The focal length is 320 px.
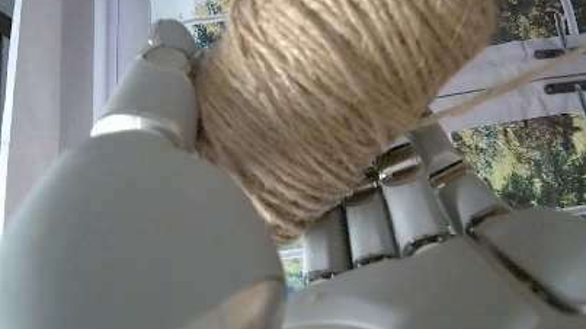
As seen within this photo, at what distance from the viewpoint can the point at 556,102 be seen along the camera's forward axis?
404mm

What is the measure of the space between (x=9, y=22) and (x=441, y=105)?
1.57 m

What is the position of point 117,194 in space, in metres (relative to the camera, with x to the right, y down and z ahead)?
(-0.028, 0.005, 0.055)

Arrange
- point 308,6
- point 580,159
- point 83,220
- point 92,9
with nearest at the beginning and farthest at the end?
point 83,220 < point 308,6 < point 580,159 < point 92,9

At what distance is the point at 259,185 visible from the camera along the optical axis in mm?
98

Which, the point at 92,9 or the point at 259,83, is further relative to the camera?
the point at 92,9

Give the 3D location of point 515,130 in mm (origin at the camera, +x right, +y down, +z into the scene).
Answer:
(291, -41, 404)

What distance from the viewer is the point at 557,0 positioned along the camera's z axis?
1.439 ft

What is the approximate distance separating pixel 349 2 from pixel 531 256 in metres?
0.07

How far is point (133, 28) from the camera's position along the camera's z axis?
524 millimetres

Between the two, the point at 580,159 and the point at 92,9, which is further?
the point at 92,9

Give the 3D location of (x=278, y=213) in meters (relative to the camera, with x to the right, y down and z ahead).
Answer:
(-0.004, 0.014, 0.102)

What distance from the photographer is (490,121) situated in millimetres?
410

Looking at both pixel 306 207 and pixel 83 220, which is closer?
pixel 83 220

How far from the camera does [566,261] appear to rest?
0.06 m

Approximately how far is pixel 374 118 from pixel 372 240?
3.7 centimetres

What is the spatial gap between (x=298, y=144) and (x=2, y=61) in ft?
5.18

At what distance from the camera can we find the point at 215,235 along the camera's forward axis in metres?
0.05

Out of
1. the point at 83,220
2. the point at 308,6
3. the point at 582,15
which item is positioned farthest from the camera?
the point at 582,15

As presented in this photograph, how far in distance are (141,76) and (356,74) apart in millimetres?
57

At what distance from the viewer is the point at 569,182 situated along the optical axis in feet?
1.26

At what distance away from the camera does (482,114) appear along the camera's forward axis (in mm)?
414

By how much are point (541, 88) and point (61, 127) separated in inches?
26.46
